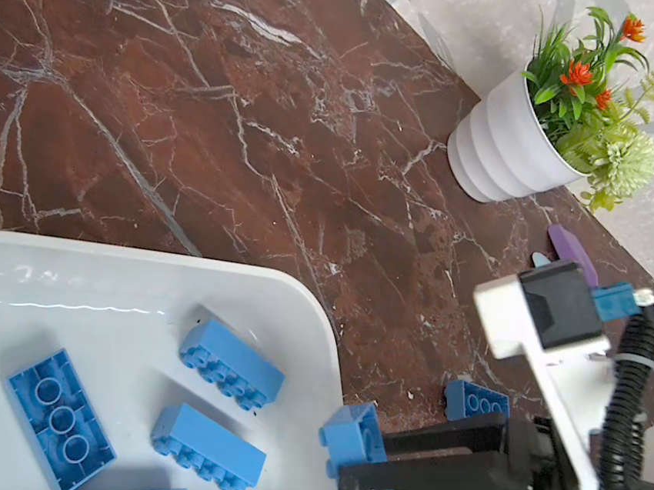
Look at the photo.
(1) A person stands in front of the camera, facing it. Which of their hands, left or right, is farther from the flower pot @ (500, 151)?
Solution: right
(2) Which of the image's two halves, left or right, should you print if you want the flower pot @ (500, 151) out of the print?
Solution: left
